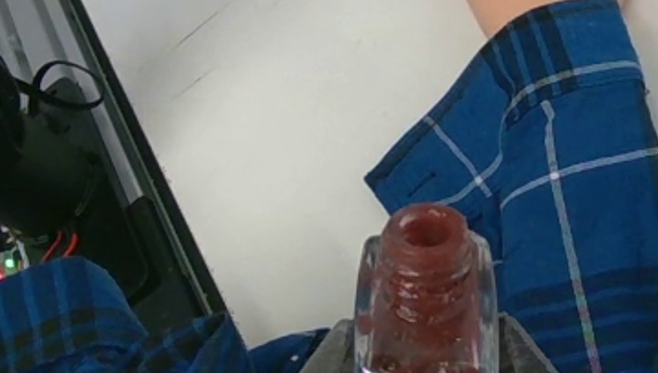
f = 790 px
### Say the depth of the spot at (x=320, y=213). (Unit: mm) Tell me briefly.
416 millimetres from the camera.

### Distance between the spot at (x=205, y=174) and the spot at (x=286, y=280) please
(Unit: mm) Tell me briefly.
It comes to 97 millimetres.

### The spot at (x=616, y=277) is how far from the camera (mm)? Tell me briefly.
Its depth is about 277 millimetres.

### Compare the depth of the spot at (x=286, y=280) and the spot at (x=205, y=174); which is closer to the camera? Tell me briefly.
The spot at (x=286, y=280) is the nearer one.

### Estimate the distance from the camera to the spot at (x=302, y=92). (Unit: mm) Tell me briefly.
The camera is 463 millimetres from the spot at (x=302, y=92).

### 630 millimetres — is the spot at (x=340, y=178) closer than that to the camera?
Yep

